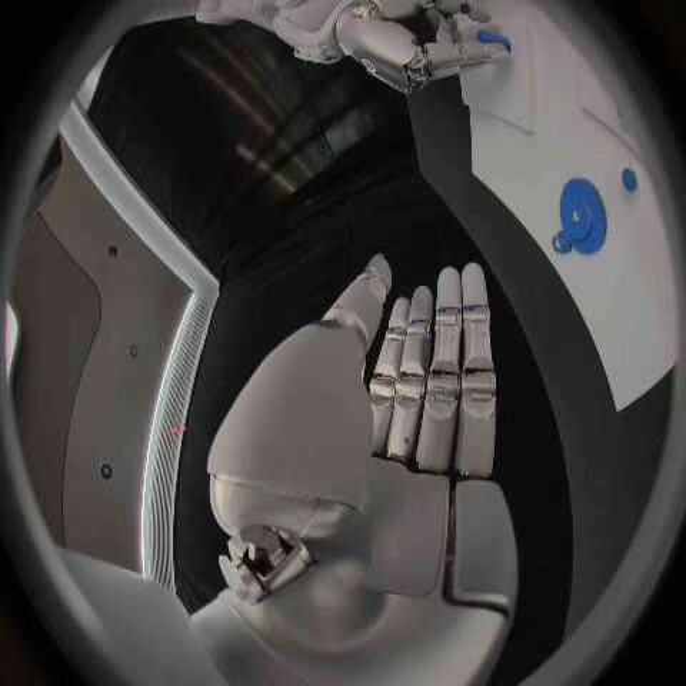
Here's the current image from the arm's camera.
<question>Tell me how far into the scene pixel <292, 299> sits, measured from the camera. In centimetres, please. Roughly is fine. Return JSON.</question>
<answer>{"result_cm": 98}</answer>
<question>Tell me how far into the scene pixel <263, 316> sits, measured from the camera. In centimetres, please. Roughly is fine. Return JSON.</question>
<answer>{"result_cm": 105}</answer>
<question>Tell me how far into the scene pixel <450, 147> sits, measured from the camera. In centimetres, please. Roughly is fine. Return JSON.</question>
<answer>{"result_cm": 31}</answer>
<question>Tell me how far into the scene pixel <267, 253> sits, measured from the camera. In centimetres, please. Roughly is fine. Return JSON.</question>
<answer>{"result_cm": 122}</answer>
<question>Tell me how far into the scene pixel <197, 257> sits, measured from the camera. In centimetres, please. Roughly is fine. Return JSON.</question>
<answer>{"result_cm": 126}</answer>
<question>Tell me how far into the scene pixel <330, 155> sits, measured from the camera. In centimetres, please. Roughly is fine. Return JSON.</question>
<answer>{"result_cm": 81}</answer>
